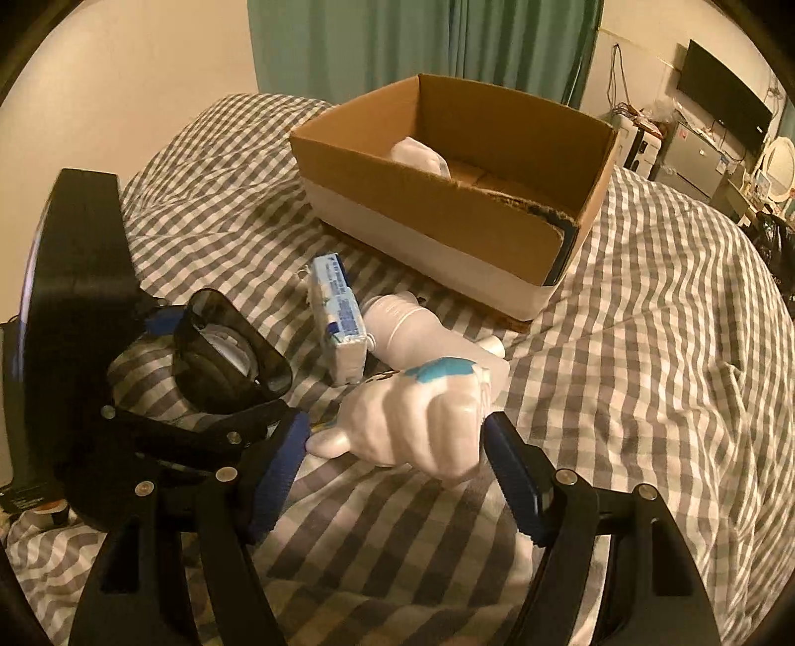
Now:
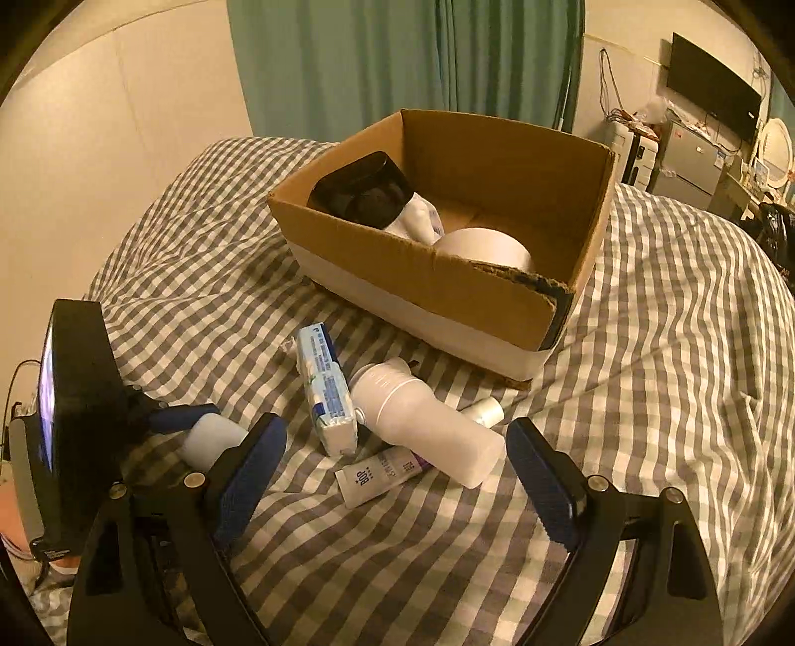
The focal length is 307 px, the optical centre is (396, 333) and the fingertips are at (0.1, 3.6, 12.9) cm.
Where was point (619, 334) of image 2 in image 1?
[613, 292]
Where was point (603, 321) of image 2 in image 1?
[598, 281]
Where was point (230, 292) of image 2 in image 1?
[238, 232]
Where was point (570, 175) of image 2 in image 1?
[574, 147]
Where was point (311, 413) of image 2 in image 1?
[322, 337]
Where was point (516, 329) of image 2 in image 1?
[523, 262]
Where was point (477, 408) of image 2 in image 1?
[480, 344]
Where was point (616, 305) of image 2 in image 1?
[610, 269]
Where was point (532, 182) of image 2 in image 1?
[537, 149]
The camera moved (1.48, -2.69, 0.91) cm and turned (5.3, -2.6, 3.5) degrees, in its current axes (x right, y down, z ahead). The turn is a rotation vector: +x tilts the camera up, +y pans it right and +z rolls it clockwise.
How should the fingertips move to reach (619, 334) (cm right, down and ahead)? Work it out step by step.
Same point in image 1: (613, 292)
Lens distortion: too large to triangulate
Depth by eye ≈ 18.9 cm
Right of the camera ≈ 17.0 cm
Down from the camera ≈ 0.1 cm
From the fingertips = (right, down, depth) - fingertips = (17.0, 0.1, 18.9) - (0.1, 3.6, 12.9) = (16.9, -3.5, 6.0) cm
Between the fingers? no
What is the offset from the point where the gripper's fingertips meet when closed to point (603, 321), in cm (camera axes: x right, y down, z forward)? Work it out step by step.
Same point in image 1: (598, 281)
Lens distortion: too large to triangulate
Depth by eye ≈ 20.8 cm
Right of the camera ≈ 16.8 cm
Down from the camera ≈ -1.0 cm
From the fingertips = (right, down, depth) - fingertips = (16.8, -1.0, 20.8) - (0.1, 3.6, 12.9) = (16.7, -4.6, 7.9) cm
Between the fingers? no
